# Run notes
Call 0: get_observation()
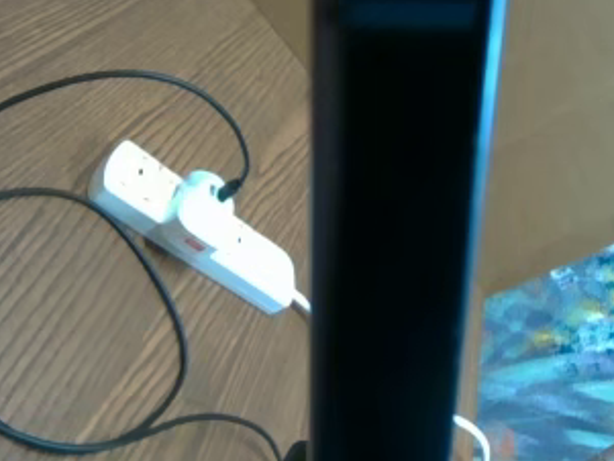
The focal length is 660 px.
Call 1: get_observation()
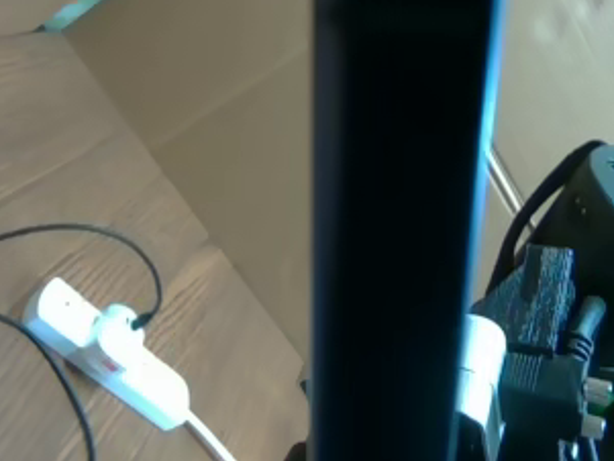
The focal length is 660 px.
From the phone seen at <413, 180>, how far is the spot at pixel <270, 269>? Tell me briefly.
Around 1041mm, point to point.

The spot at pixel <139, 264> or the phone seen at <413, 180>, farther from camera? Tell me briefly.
It would be the spot at pixel <139, 264>.

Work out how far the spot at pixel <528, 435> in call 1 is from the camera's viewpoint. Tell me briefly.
Looks like 153mm.

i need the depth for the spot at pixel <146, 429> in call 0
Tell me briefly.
About 465mm from the camera.

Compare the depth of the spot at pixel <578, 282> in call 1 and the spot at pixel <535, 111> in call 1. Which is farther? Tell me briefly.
The more distant is the spot at pixel <535, 111> in call 1.

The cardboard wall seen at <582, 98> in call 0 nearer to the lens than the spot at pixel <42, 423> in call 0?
nope

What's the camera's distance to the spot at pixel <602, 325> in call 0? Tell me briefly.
About 1041mm.

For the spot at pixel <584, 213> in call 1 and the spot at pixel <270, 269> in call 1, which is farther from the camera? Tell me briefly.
That would be the spot at pixel <270, 269> in call 1.

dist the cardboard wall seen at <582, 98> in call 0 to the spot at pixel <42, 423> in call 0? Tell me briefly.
727mm

